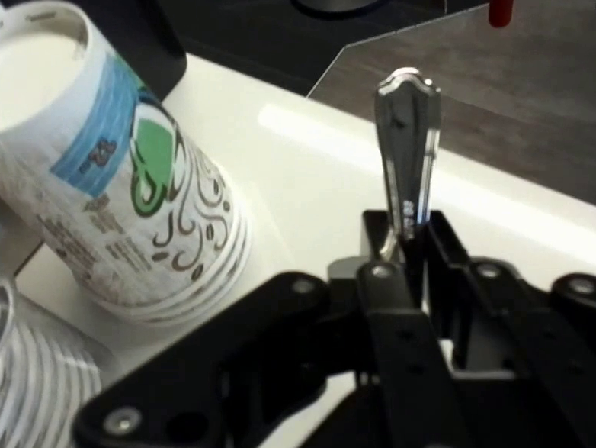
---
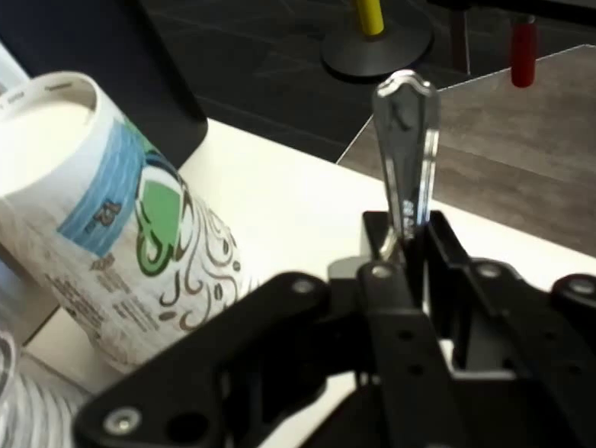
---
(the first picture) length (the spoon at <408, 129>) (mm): 51
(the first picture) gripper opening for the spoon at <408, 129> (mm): 16
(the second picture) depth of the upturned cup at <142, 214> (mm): 207
